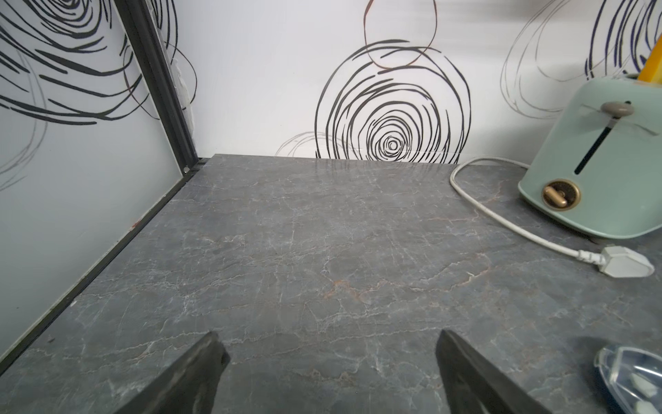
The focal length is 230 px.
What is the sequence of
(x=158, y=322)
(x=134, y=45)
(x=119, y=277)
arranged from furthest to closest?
1. (x=134, y=45)
2. (x=119, y=277)
3. (x=158, y=322)

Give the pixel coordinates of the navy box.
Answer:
[630,376]

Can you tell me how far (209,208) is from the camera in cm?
33.8

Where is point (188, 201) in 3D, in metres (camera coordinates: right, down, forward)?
(-0.212, -0.010, 0.349)

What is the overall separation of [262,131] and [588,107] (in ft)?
1.610

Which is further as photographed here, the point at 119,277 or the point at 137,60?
the point at 137,60

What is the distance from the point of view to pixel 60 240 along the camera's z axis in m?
0.262

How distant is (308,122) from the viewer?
0.468 m

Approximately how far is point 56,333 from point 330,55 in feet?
1.558

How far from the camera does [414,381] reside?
180 mm

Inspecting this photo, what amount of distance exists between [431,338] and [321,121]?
39.1 centimetres

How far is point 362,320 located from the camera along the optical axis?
21.6 centimetres

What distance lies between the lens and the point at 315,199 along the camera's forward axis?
0.357 m

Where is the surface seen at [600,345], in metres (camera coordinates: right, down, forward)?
(0.237, 0.112, 0.201)

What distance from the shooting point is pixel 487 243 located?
0.292 meters

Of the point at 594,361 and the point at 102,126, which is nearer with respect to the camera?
the point at 594,361

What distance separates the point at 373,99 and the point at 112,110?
1.371ft

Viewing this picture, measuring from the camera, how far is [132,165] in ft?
1.187
